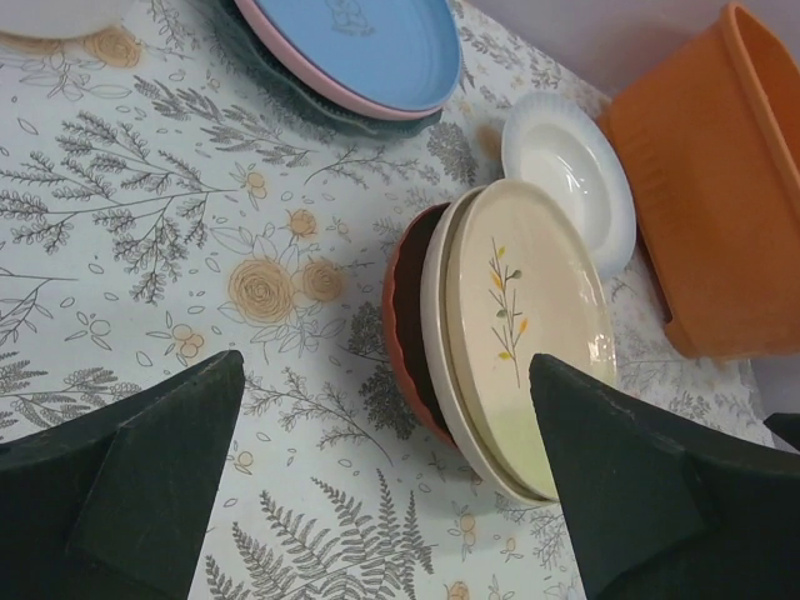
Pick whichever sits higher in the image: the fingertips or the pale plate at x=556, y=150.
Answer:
the pale plate at x=556, y=150
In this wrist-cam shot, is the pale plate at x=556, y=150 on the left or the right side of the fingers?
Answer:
right
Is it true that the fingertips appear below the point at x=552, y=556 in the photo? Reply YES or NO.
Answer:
NO
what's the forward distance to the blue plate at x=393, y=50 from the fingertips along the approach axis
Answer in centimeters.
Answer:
30.6 cm
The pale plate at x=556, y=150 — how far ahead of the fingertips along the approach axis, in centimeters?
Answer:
33.7 cm
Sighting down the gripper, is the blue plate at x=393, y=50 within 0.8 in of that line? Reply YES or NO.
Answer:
NO
